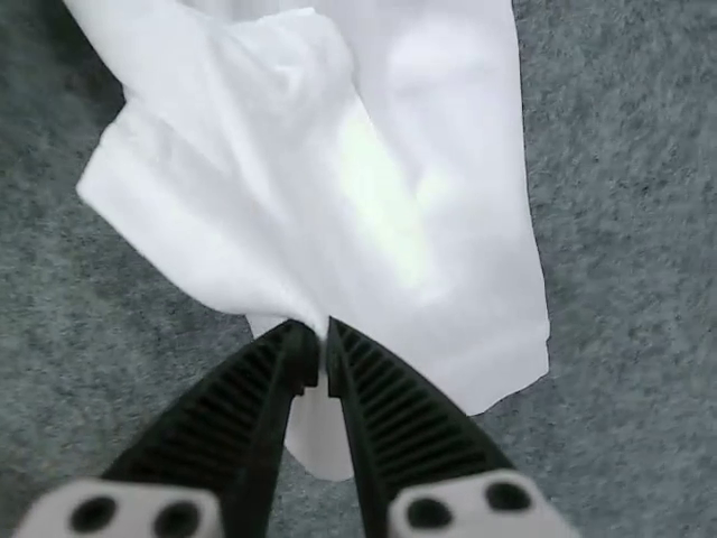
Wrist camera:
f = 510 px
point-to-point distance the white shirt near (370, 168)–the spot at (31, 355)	14.1 centimeters
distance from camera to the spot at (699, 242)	21.5 centimeters
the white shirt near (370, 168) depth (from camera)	16.9 centimeters
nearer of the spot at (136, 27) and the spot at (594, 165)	the spot at (136, 27)
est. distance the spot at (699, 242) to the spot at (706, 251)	0.6 centimeters
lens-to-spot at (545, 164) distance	19.1 centimeters
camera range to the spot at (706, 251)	21.7 centimeters
